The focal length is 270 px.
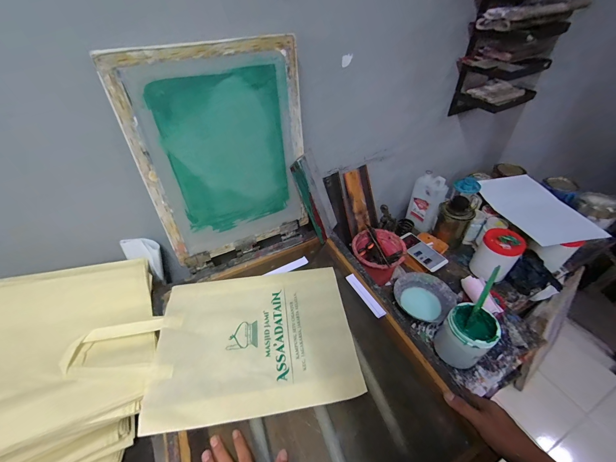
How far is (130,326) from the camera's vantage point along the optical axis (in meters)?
0.585

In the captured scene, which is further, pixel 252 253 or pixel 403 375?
pixel 252 253

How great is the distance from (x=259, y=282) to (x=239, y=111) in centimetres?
39.6

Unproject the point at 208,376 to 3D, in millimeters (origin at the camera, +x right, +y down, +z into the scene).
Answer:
(-189, 276, 508)

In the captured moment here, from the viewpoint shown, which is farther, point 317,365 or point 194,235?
point 194,235

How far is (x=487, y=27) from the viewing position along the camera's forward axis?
699mm

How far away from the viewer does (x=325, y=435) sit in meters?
0.518

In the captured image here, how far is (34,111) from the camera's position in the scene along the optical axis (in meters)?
0.574

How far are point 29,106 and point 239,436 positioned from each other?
78.0 cm

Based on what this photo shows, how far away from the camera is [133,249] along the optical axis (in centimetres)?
68.0

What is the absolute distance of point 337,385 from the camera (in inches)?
19.40

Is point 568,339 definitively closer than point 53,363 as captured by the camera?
No

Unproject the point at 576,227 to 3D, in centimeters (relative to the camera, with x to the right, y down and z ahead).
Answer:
(87.9, -1.0, 87.5)

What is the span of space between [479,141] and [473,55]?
396mm

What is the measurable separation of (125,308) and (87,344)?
0.344 ft

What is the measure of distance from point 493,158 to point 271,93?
107.2cm

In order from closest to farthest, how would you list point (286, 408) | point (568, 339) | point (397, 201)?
point (286, 408) → point (397, 201) → point (568, 339)

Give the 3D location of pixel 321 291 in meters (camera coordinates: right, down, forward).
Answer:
(0.033, 0.144, 0.640)

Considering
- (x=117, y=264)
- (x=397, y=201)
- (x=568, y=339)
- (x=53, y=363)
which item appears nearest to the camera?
(x=53, y=363)

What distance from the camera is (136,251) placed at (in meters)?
0.683

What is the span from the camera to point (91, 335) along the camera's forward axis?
54.6 cm

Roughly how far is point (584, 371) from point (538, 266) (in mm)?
984

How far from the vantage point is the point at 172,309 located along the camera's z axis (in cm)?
60.1
